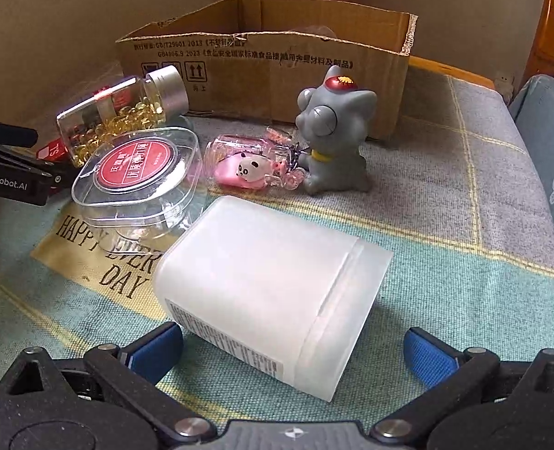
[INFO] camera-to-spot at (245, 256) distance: 0.12 meters.
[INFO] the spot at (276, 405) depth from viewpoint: 0.13 meters.
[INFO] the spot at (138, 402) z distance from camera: 0.06 meters.
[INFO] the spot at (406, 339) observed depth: 0.13 meters.
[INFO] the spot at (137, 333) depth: 0.15 meters.
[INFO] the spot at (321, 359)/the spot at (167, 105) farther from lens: The spot at (167, 105).
